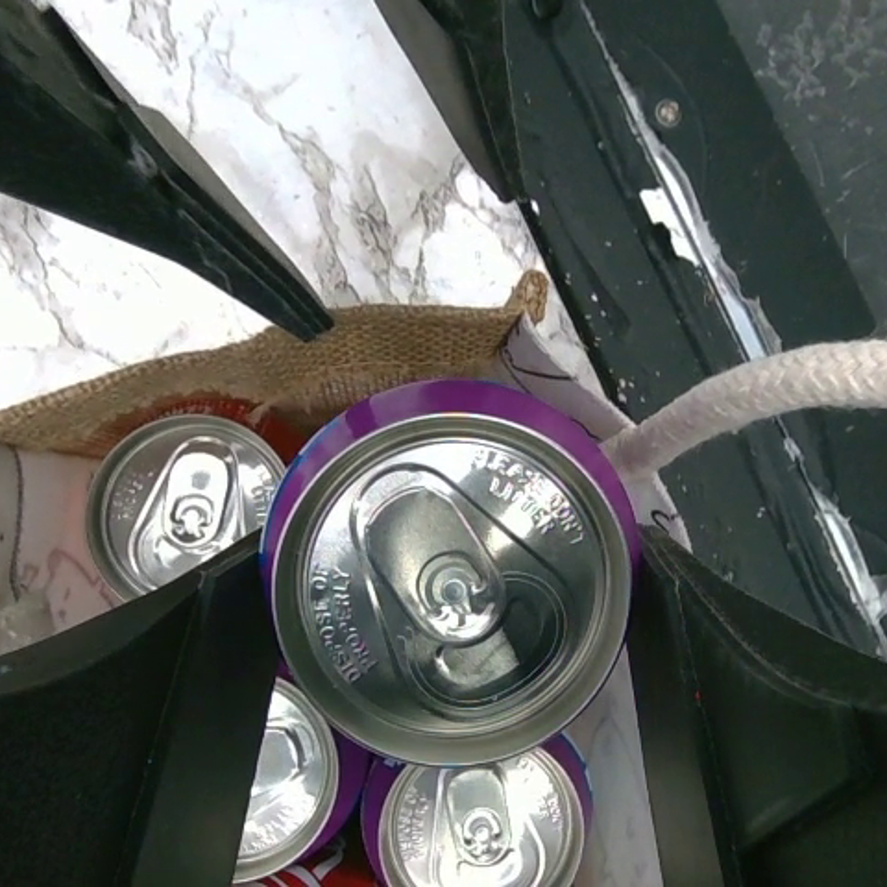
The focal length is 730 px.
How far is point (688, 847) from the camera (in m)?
0.064
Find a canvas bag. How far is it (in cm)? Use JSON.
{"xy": [357, 352], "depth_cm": 16.8}
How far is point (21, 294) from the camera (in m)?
0.299
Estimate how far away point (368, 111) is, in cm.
31.7
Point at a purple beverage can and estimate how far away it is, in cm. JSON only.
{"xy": [449, 583], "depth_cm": 10.9}
